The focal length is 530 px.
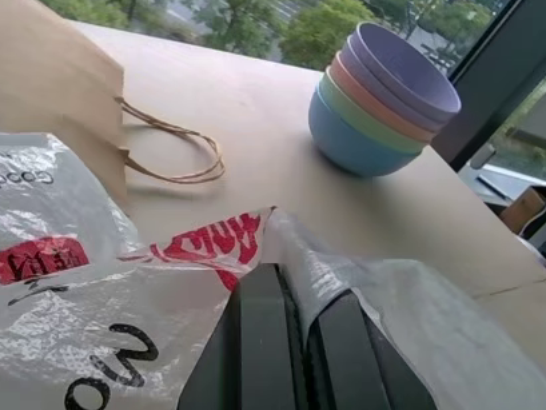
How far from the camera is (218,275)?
117 mm

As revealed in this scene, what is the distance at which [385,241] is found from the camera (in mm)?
506

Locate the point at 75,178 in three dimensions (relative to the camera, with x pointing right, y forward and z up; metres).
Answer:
(-0.085, 0.223, 0.012)

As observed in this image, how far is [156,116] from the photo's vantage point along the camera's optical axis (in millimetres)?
466

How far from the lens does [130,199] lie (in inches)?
14.13

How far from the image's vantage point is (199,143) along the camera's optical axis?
470 millimetres

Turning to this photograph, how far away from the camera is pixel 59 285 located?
0.12m

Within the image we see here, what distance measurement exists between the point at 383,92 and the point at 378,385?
48.1 cm

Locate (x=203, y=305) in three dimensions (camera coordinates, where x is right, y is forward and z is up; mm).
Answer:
(-15, 113, -22)

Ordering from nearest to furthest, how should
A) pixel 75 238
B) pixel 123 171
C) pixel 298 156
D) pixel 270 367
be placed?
pixel 270 367
pixel 75 238
pixel 123 171
pixel 298 156

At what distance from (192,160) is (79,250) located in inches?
9.72

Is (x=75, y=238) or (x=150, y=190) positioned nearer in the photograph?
(x=75, y=238)

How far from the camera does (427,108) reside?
52.4 cm

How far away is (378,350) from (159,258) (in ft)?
0.23

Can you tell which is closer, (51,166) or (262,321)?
(262,321)

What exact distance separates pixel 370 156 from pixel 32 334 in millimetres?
484

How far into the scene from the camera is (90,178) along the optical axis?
0.771ft

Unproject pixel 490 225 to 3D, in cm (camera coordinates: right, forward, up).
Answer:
(27.3, 68.1, -2.6)

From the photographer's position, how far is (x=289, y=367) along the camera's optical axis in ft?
0.22

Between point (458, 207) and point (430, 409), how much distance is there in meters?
0.64

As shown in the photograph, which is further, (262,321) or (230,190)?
(230,190)

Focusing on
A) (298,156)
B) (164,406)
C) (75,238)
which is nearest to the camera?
(164,406)
